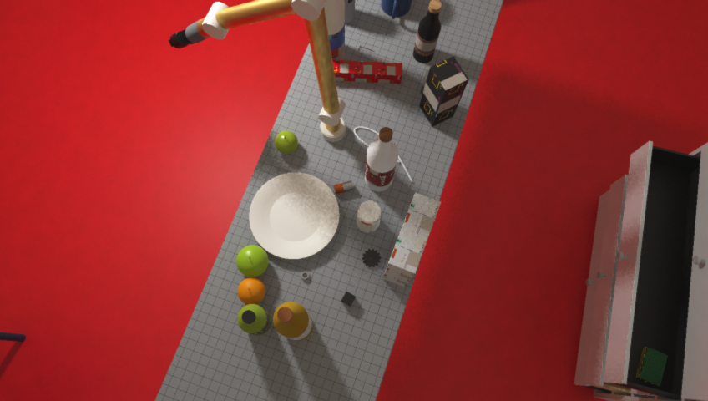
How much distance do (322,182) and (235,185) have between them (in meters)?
0.938

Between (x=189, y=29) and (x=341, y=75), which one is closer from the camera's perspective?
(x=189, y=29)

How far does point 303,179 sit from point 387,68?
0.395 m

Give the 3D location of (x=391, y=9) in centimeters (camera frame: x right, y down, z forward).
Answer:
(11.2, -56.1, 160.0)

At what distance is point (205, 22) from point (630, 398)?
1728 mm

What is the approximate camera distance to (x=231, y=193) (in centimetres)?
228.2

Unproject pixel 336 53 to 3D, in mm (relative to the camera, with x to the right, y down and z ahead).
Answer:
(-48, -412, 1524)

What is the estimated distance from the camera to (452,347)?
2.113 meters

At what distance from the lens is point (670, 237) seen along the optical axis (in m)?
1.793

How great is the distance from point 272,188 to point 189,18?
144.7 centimetres

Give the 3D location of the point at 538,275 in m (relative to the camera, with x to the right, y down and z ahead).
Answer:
(0.743, 0.302, 2.199)

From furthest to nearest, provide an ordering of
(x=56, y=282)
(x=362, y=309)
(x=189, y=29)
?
(x=56, y=282) > (x=362, y=309) > (x=189, y=29)

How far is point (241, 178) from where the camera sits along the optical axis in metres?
2.302

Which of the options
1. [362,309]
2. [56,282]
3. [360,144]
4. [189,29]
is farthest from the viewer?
[56,282]

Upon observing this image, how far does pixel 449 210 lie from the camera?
2.273m

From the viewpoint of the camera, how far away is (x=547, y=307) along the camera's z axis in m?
2.162

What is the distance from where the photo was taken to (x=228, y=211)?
225.9cm

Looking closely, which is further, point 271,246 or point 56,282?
point 56,282

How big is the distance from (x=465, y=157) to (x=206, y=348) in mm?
1416

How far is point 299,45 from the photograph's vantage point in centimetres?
249.1

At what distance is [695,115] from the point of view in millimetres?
2413

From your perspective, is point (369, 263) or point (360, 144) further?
point (360, 144)

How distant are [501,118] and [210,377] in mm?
1663
